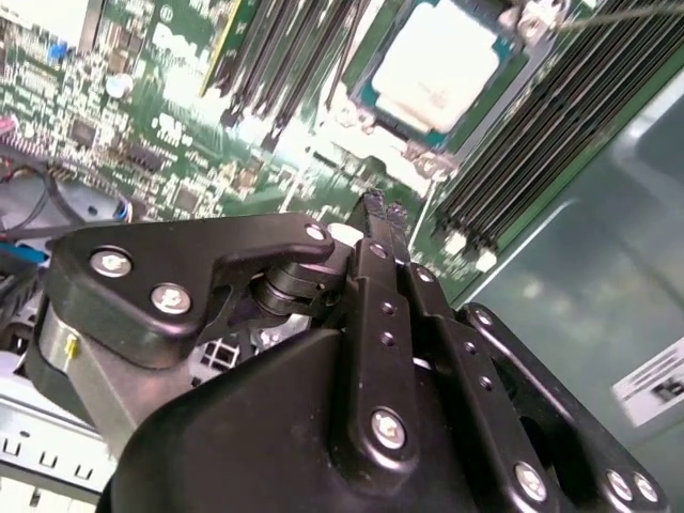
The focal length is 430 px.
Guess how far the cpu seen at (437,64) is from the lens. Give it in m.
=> That's 0.179 m.
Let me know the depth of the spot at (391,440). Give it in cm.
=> About 6.1 cm.
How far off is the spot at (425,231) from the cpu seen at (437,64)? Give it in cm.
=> It's about 8.6 cm.
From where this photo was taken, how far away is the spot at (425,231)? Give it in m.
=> Approximately 0.232 m.
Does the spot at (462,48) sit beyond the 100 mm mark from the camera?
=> Yes.
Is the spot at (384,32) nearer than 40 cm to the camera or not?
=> Yes.
